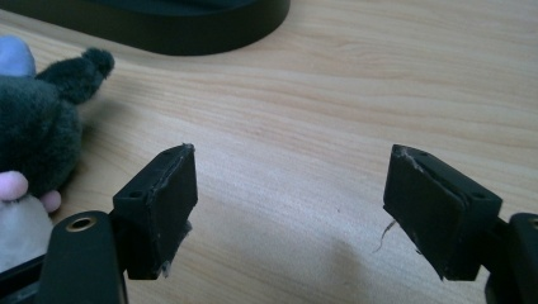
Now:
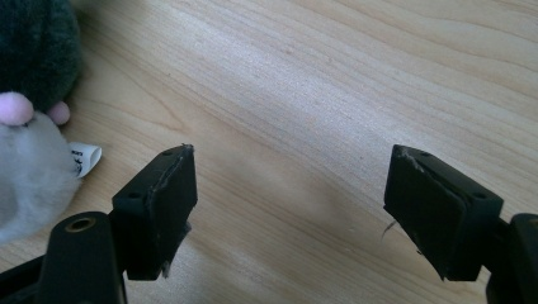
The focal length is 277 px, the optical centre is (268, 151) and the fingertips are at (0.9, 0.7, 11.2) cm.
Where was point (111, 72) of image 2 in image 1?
[104, 166]
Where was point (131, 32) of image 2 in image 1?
[125, 134]
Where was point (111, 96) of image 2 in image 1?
[101, 186]
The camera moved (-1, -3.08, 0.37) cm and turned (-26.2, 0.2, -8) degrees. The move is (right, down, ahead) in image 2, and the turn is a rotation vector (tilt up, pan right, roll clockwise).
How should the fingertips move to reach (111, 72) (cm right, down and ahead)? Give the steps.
Same point in image 1: (104, 166)
Lens distortion: small
Without the rotation = (104, 166) rotated by (26.2, -0.2, 8) degrees = (94, 6)
Disparity in y = 6 - 72 = -66 px
Pixels from centre = 6 - 151 = -145 px
Depth = (focal length × move down - pixels from centre × move ahead) / disparity = (277 × (-3.08) - (-145) × 0.37) / (-66) = (-853.16 - (-53.65)) / (-66) = -799.51 / (-66) = 12.1 cm
Right of the camera = (x - centre x) × depth / focal length = (111 - 268) × 12.1 / 277 = -6.9 cm
Down from the camera = (y - centre y) × depth / focal length = (72 - 151) × 12.1 / 277 = -3.5 cm
From the fingertips = (right, down, depth) - fingertips = (-6.9, -3.5, 12.1) - (0.9, 0.7, 11.2) = (-7.8, -4.2, 0.9) cm
Between the fingers? no
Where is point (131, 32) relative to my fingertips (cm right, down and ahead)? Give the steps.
Same point in image 1: (125, 134)
Lens distortion: small
Without the rotation = (125, 134) rotated by (26.2, -0.2, 8) degrees = (114, -32)
Disparity in y = -32 - 32 = -64 px
Pixels from centre = -32 - 151 = -183 px
Depth = (focal length × move down - pixels from centre × move ahead) / disparity = (277 × (-3.08) - (-183) × 0.37) / (-64) = (-853.16 - (-67.71)) / (-64) = -785.45 / (-64) = 12.3 cm
Right of the camera ≈ -6.2 cm
Down from the camera ≈ -5.4 cm
From the fingertips = (right, down, depth) - fingertips = (-6.2, -5.4, 12.3) - (0.9, 0.7, 11.2) = (-7.1, -6.1, 1.1) cm
Between the fingers? no
